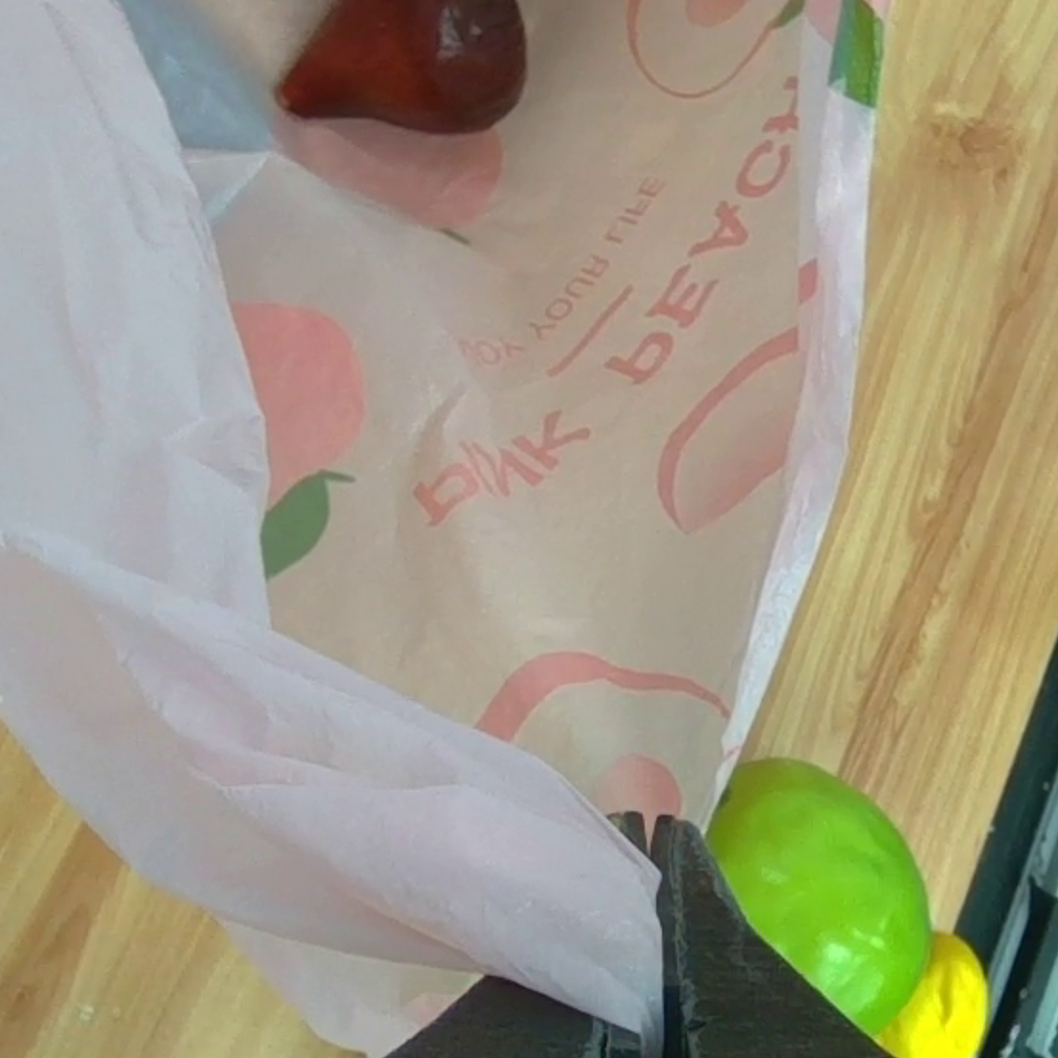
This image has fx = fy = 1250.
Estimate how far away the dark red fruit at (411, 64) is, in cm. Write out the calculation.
Actual size ~ 6.2 cm
Edges: (295, 64), (525, 64)
Apparent size = 525 - 295 = 230 px
Distance from the camera = focal length * actual size / apparent size = 1250 * 6.2 / 230 = 33.7 cm
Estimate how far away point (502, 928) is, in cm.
10.2
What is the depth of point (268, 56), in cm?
33.1
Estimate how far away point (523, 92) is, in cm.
32.8
